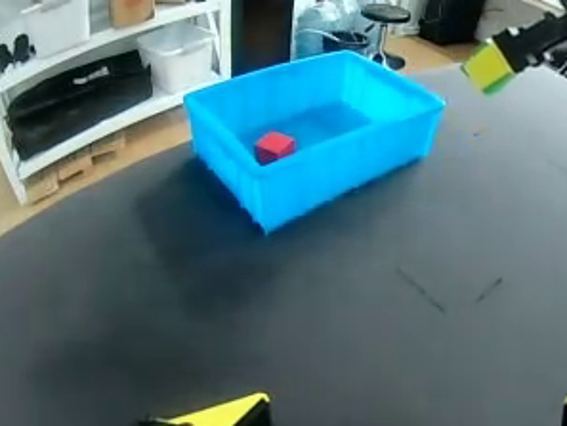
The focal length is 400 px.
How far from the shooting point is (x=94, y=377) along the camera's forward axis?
0.264 meters

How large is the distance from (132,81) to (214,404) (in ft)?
5.720

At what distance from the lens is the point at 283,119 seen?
48.4cm

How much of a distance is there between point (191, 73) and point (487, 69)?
178.3cm

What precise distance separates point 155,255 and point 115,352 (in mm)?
96

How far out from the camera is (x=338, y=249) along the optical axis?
33.8 centimetres

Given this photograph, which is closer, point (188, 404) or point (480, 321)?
point (188, 404)

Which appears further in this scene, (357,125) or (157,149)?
(157,149)

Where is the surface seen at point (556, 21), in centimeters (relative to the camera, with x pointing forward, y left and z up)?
(16.2, -13.5, 11.0)

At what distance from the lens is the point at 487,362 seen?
0.817 ft

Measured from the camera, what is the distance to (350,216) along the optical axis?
1.200ft

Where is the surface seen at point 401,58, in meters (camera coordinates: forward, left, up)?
(2.422, -0.710, 1.029)

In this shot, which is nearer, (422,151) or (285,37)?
(422,151)

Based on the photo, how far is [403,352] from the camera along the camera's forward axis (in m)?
0.262

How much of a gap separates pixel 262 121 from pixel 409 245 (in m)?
0.235

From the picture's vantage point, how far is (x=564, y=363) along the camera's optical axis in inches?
9.33

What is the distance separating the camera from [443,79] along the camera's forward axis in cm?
60.5
